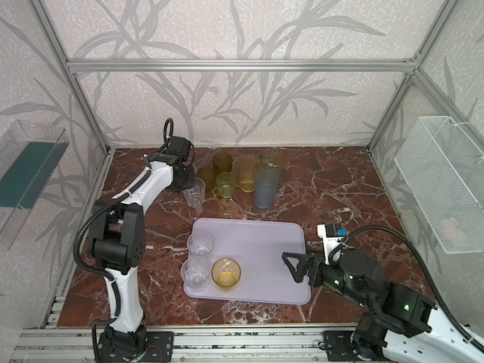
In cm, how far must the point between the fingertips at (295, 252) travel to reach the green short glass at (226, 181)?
42.0
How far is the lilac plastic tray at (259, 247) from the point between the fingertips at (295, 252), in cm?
24.5
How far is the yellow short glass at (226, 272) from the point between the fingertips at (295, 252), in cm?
24.6
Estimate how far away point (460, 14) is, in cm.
81.4
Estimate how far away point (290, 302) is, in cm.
82.3
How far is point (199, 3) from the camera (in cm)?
84.1
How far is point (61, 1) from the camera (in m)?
0.827
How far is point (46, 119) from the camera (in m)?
0.895
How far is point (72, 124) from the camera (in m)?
1.048
